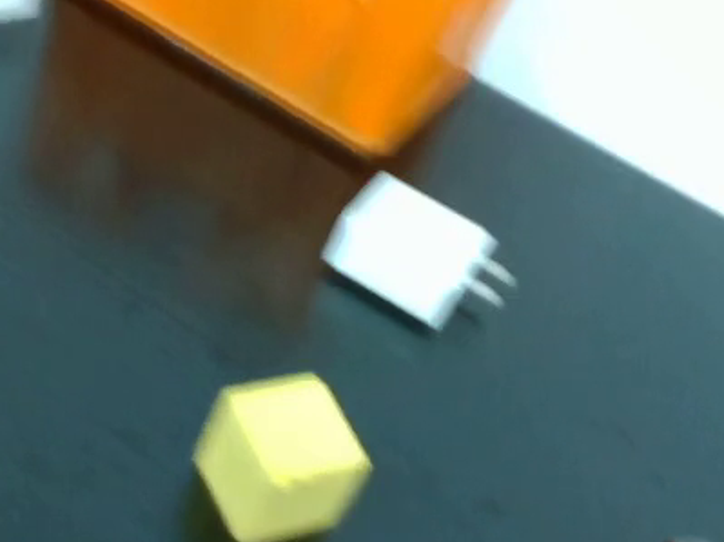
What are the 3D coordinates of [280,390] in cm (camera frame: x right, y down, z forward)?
(-2.5, 3.7, 34.2)

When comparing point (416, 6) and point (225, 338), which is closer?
point (225, 338)

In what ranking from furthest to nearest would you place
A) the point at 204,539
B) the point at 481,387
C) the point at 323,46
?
the point at 323,46
the point at 481,387
the point at 204,539

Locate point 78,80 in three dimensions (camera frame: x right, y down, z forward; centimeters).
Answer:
(-12.7, -8.5, 49.2)

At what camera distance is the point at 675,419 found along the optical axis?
18.08 inches

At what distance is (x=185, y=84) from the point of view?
1.703 feet

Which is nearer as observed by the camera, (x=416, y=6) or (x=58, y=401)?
(x=58, y=401)

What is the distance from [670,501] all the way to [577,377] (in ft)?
0.206

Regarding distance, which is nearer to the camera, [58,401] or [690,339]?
[58,401]

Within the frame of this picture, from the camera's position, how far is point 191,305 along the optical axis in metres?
0.409

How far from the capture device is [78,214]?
42.5 centimetres

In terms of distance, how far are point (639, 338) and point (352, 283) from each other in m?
0.134

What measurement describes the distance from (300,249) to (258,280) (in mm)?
31

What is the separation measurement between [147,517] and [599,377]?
212 mm

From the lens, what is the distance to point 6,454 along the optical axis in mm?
331

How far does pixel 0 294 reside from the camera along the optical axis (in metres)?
0.379

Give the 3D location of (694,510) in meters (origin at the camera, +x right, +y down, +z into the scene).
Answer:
(0.125, 0.091, 0.422)

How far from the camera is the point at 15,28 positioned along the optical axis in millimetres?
505

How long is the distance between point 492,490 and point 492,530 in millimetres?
18

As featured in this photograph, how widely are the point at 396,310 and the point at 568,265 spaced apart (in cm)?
10.8

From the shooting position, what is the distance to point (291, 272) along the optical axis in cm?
44.4

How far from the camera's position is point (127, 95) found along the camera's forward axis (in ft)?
1.629

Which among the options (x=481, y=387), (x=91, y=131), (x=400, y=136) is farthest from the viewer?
(x=400, y=136)
